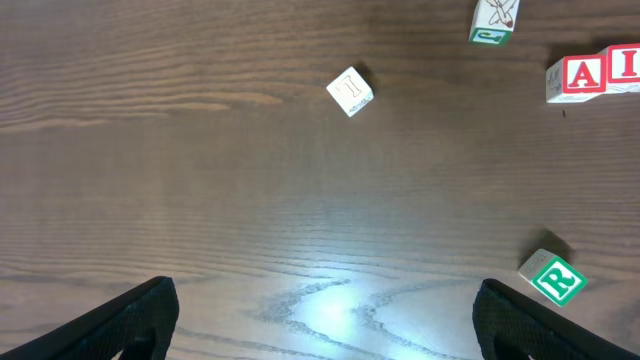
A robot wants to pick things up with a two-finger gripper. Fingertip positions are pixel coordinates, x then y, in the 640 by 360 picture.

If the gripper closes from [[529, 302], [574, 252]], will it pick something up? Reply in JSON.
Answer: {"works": true}

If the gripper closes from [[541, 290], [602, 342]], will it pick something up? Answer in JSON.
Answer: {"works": false, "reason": "finger_hits_object"}

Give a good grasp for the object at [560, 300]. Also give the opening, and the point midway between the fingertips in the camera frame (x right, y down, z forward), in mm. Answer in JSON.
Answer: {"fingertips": [[529, 294], [560, 250]], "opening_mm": 45, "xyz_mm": [189, 79, 274]}

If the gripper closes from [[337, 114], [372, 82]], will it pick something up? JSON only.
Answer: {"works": true}

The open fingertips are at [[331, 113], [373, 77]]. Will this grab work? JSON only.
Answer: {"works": true}

